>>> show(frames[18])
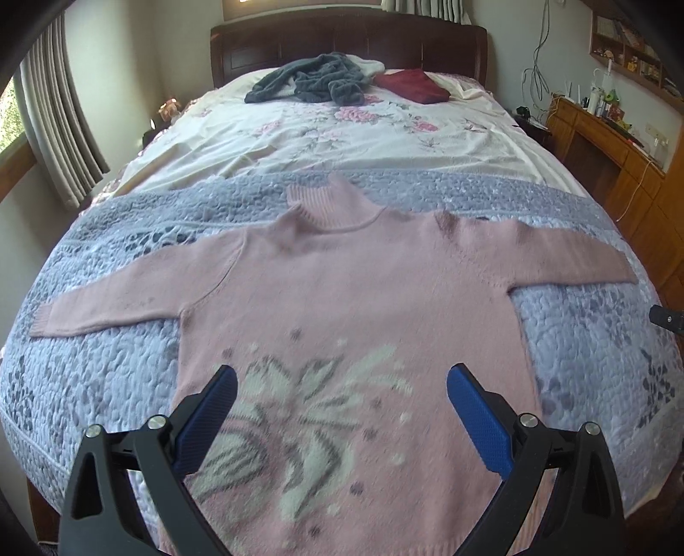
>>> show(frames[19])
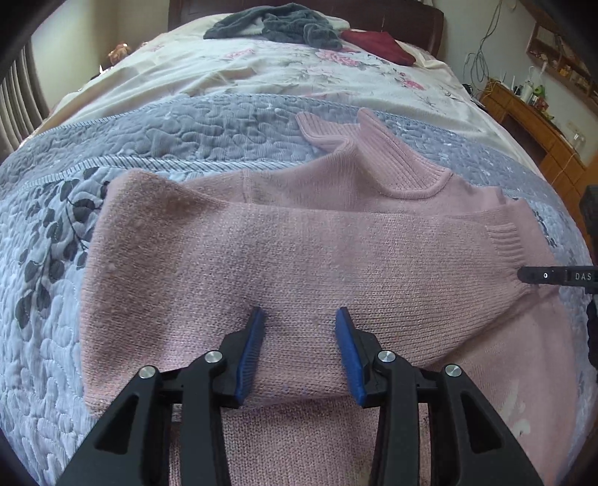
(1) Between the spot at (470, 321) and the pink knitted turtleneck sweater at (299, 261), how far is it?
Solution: ~14.0 cm
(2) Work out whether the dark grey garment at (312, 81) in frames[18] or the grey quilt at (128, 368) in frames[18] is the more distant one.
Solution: the dark grey garment
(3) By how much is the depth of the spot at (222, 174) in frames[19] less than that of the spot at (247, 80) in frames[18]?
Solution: 79.4 cm
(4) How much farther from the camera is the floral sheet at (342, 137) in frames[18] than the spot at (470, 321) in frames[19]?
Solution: 52.8 cm
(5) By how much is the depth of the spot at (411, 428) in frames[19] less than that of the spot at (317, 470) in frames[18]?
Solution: 16.2 cm
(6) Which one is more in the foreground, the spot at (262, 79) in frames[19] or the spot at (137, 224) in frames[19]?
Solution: the spot at (137, 224) in frames[19]
